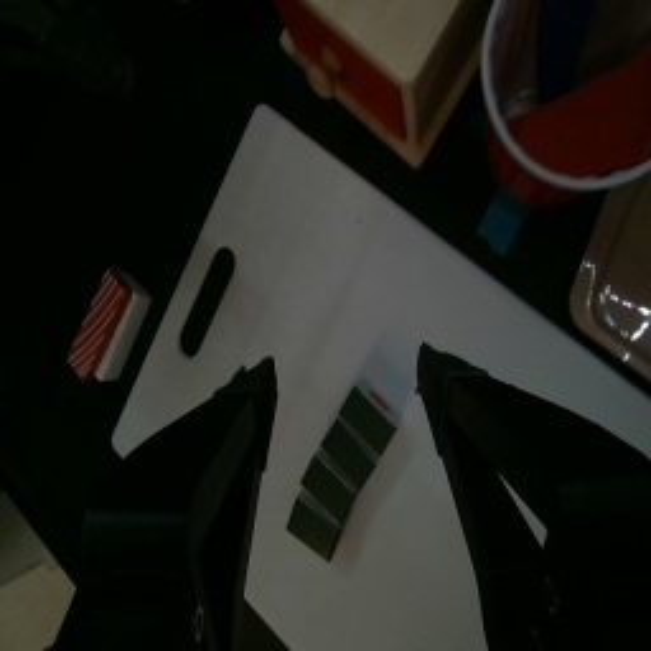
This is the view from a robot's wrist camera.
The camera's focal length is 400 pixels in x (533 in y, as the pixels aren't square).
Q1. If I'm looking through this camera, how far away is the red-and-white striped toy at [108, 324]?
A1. 14.2 inches.

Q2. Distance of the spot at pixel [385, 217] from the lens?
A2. 12.8 inches.

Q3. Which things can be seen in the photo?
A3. A white cutting board, a dark green segmented object, a red-and-white striped block, a wooden box with a red drawer-like front, a red cup-like container with a white rim, a shiny brownish tray-like item, a bit of blue tape and two black gripper fingers.

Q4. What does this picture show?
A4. A dim view from above shows a gripper's two dark fingers over a white cutting board with a segmented dark green object on it, and several other items around the board.

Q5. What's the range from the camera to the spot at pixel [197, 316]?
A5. 14.5 inches.

